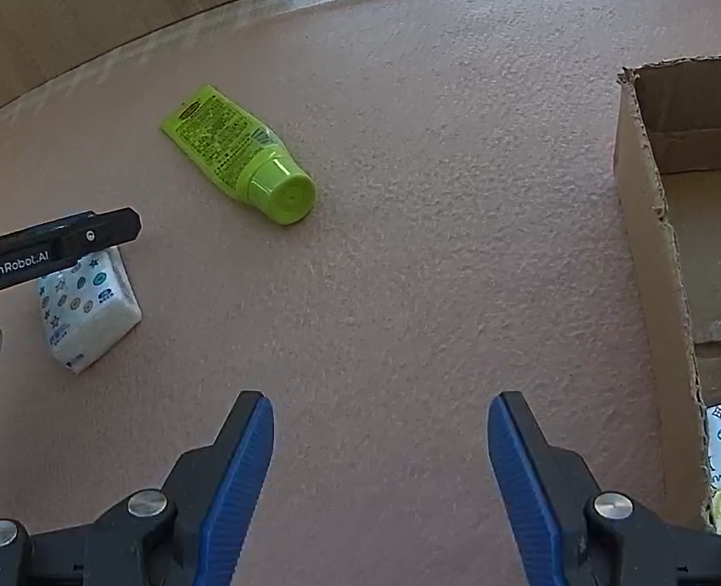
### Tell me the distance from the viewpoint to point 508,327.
19.9 cm or so.

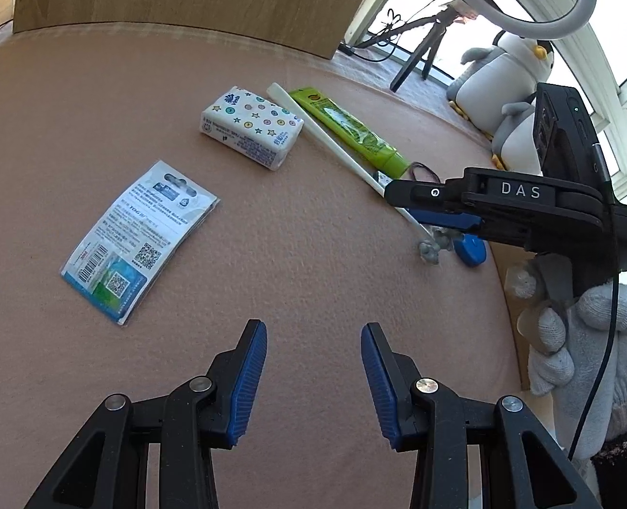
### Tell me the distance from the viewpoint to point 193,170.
20.3 cm or so.

